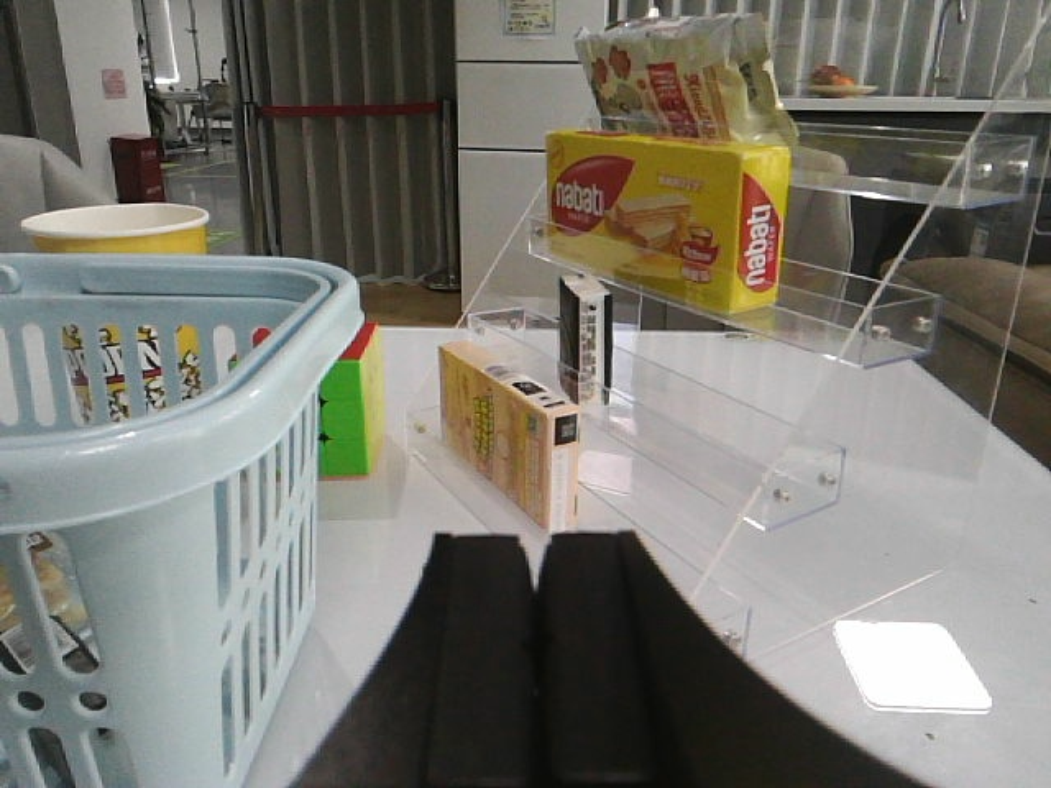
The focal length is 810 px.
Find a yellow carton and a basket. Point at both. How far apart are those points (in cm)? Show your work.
Yellow carton: pixel (674, 214), depth ≈ 48.1 cm
Basket: pixel (169, 508), depth ≈ 22.8 cm
Gap across the image ≈ 23.1 cm
Depth gap = 48.1 − 22.8 = 25.3 cm
Straight-line distance = √(gap across the image² + depth gap²) = √(23.1² + 25.3²) = 34.3 cm
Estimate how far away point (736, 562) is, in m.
0.49
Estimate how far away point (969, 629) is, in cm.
42.9
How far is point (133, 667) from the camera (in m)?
0.25
